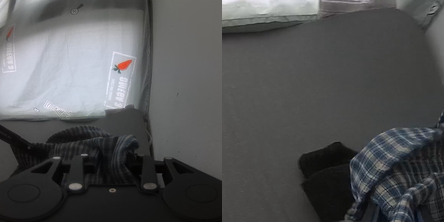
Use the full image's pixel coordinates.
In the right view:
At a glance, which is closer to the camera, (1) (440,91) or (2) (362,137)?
(2) (362,137)

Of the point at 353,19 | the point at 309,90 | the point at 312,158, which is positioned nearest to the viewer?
the point at 312,158

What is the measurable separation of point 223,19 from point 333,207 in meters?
0.257

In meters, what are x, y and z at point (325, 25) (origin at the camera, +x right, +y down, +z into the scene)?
(-0.014, -0.121, 0.392)

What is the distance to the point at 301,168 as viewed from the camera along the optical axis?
27.2 centimetres

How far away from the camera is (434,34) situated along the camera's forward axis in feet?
1.359

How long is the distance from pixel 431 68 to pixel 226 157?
0.975ft

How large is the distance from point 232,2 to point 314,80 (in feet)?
0.466

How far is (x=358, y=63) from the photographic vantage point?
368 millimetres

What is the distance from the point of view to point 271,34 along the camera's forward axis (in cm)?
36.6

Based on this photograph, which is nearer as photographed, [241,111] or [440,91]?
[241,111]

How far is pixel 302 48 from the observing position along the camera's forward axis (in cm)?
36.4

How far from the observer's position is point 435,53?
16.36 inches

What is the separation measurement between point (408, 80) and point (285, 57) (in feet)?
0.539

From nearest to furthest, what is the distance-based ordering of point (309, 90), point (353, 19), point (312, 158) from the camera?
point (312, 158) < point (309, 90) < point (353, 19)

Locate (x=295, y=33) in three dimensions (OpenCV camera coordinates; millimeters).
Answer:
(-54, -106, 377)

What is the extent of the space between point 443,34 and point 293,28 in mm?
220

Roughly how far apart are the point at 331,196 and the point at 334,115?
0.339 ft

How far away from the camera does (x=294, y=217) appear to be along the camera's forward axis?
0.242m

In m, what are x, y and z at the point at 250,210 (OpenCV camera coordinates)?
(-0.075, 0.084, 0.232)

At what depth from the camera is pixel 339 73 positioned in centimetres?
35.5

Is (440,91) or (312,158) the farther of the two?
(440,91)

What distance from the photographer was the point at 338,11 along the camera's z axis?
1.303 ft
